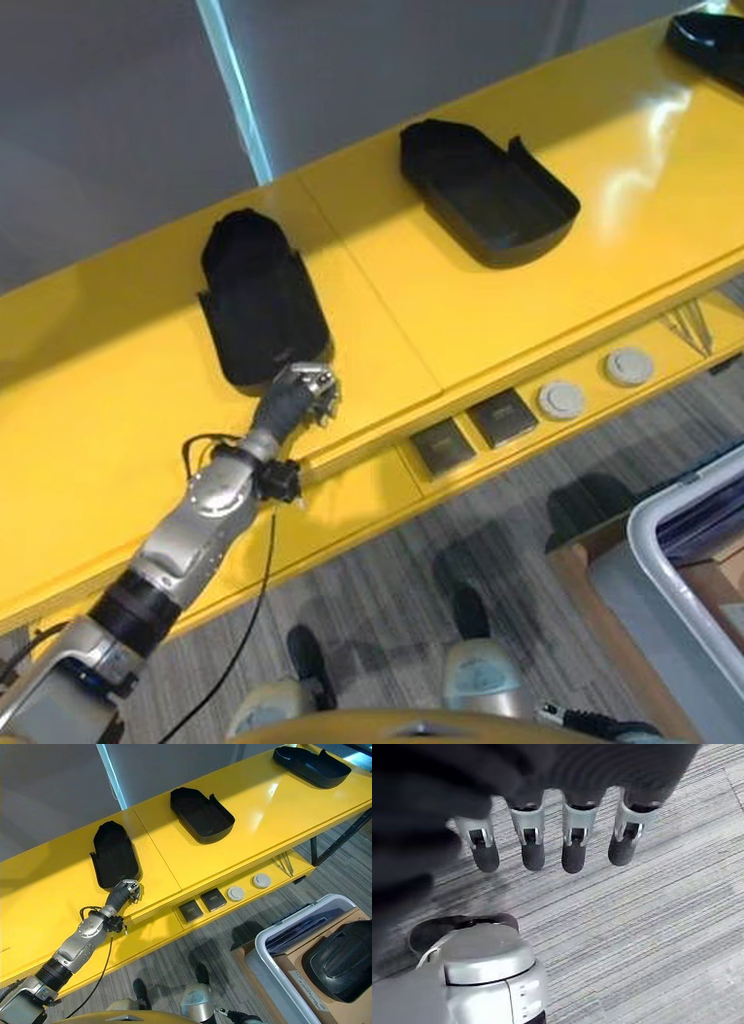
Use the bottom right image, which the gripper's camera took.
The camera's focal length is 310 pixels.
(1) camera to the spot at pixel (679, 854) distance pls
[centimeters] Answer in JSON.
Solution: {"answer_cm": 62.0}
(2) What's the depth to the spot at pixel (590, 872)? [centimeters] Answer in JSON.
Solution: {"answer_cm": 58.6}
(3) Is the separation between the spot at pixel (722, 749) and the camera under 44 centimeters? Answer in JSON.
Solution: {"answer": false}
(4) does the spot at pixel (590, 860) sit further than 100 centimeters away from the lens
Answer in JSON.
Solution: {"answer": false}
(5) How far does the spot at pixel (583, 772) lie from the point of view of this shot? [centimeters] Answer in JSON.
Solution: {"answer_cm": 9.8}
